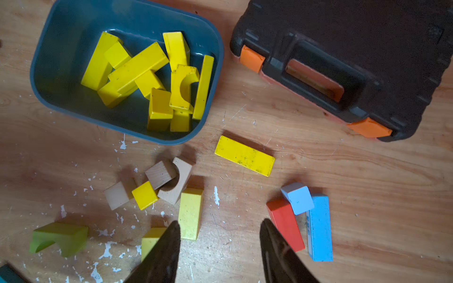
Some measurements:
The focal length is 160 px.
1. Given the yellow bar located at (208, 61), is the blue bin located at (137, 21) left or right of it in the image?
left
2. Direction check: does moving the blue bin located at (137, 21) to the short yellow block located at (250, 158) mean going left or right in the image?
right
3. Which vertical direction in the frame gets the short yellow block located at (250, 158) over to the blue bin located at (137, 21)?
up
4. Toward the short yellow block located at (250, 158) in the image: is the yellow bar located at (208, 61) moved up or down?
down
